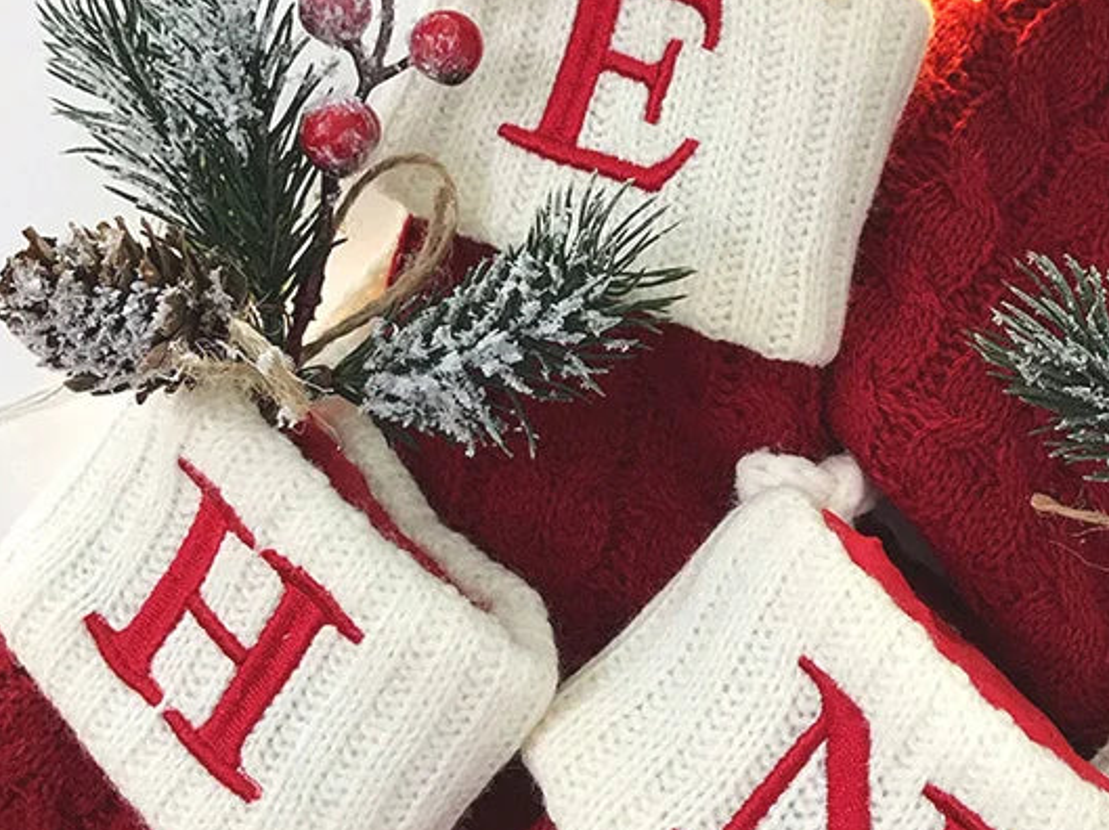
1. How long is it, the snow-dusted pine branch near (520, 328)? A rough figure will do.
Roughly 0.08 m at its longest.
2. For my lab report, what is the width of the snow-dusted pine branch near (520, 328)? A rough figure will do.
I'd say 0.04 m.
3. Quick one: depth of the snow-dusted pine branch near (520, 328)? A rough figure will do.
It's 0.67 m away.
